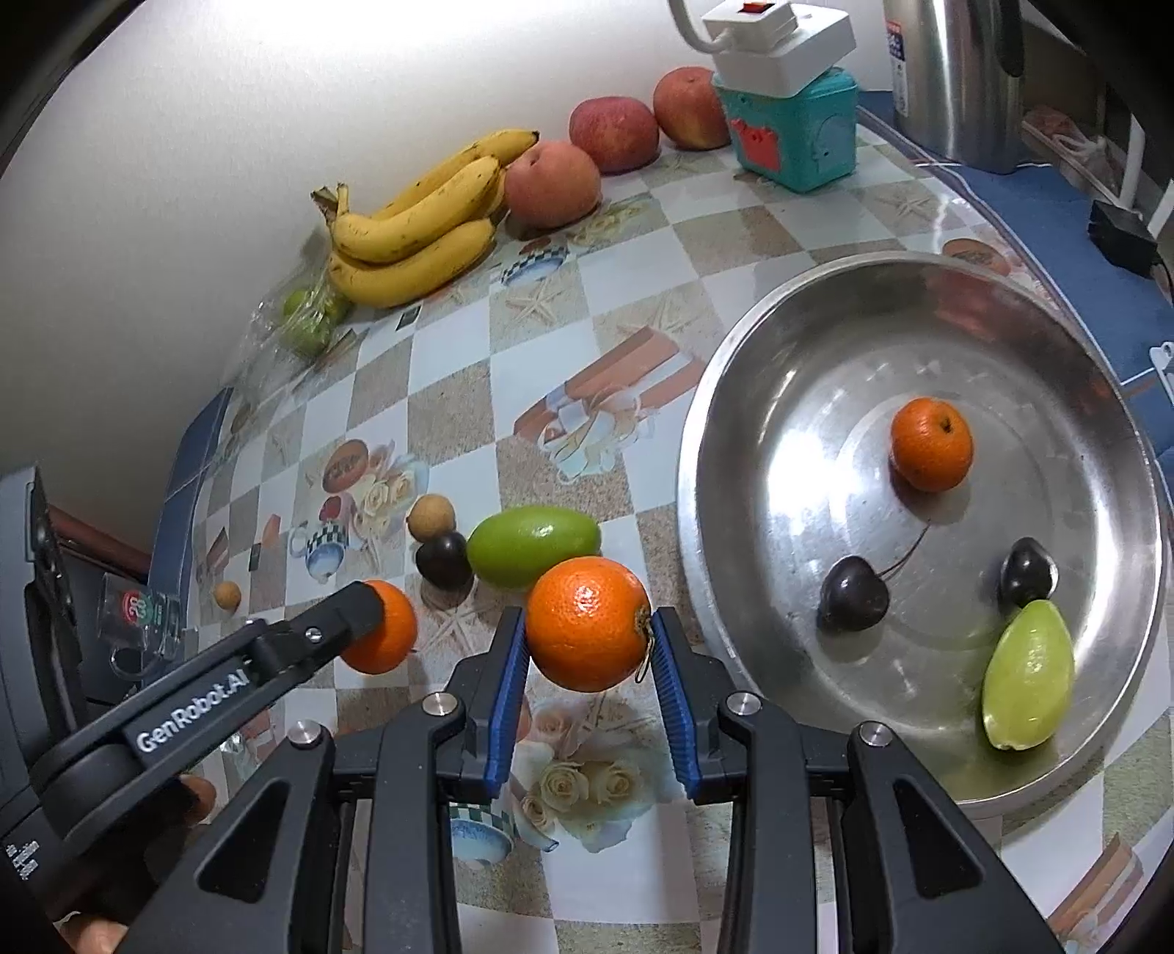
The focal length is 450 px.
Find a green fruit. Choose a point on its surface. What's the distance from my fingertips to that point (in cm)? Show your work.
Where the fingertips would meet: at (588, 629), depth ≈ 12.9 cm
Green fruit: at (515, 544), depth ≈ 17.9 cm
Ahead = object depth - fingertip depth = 17.9 - 12.9 = 5.0 cm
Right of the fingertips ≈ -2.9 cm
Down from the fingertips ≈ -2.0 cm
Distance = √(ahead² + right² + down²) = √(5.0² + (-2.9)² + (-2.0)²) = 6.1 cm
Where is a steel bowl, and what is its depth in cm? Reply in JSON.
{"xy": [789, 485], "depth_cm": 17.4}
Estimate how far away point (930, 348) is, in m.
0.162
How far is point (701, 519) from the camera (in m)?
0.154
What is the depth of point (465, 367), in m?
0.272
